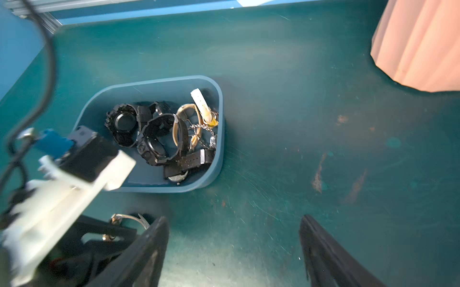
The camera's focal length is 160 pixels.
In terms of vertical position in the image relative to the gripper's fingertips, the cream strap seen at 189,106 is further up.
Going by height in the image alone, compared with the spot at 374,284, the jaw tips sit higher.
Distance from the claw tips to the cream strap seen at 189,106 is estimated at 22.3 cm.
